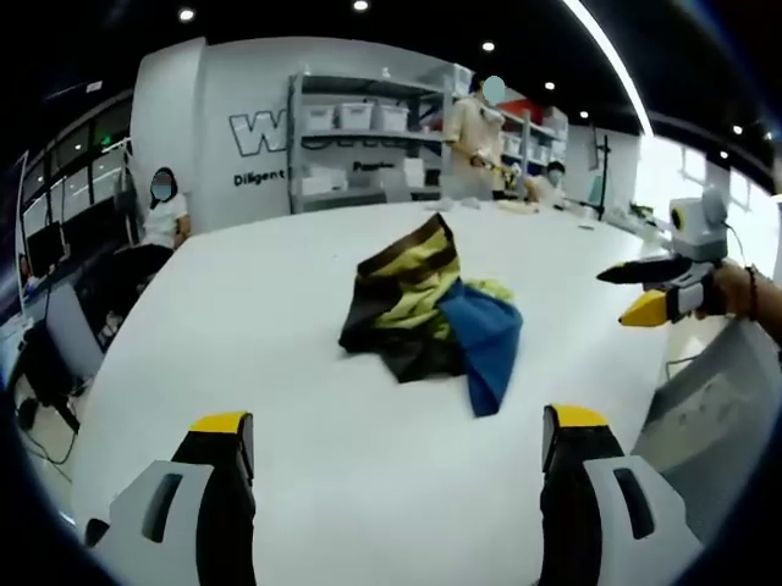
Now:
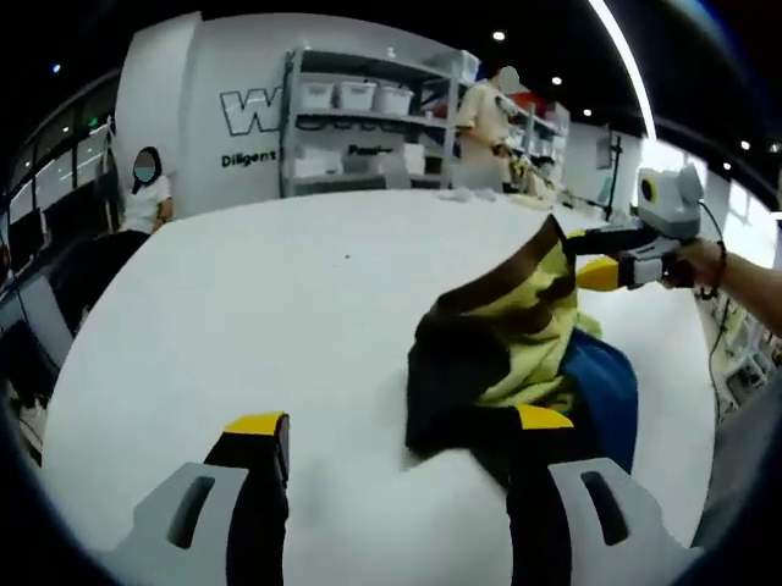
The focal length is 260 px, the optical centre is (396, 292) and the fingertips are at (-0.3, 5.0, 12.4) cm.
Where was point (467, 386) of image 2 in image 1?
[373, 312]
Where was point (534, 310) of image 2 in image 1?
[416, 270]
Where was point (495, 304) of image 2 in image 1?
[388, 266]
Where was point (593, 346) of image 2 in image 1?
[478, 299]
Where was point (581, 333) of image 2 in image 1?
[471, 290]
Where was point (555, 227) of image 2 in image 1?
[439, 219]
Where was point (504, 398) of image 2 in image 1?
[394, 321]
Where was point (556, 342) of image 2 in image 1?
[434, 290]
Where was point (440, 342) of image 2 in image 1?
[364, 293]
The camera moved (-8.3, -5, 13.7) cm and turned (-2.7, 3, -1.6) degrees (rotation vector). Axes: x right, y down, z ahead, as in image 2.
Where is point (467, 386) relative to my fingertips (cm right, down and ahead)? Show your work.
Match in image 1: (373, 312)
Lens distortion: small
Without the rotation = (373, 312) rotated by (2.7, -3, 1.6) degrees = (359, 299)
Parallax in x = 359 − 467 = -108 px
Pixels from centre = 359 − 396 = -37 px
Depth = (focal length × move right − pixels from centre × move ahead) ÷ parallax = (260 × (-8.3) − (-37) × 13.7) ÷ (-108) = (-2158 − (-506.9)) ÷ (-108) = -1651.1 ÷ (-108) = 15.3 cm
Right of the camera ≈ 4.5 cm
Down from the camera ≈ 6.0 cm
From the fingertips = (right, down, depth) − fingertips = (4.5, 6.0, 15.3) − (-0.3, 5.0, 12.4) = (4.8, 1.0, 2.9) cm
If I closed now, would that point be between the fingertips? no
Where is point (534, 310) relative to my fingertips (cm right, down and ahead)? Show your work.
Match in image 1: (416, 270)
Lens distortion: too large to triangulate
Depth by eye ≈ 15.4 cm
Right of the camera ≈ 9.1 cm
Down from the camera ≈ 1.2 cm
From the fingertips = (right, down, depth) − fingertips = (9.1, 1.2, 15.4) − (-0.3, 5.0, 12.4) = (9.4, -3.8, 3.0) cm
If I closed now, would that point be between the fingertips? no
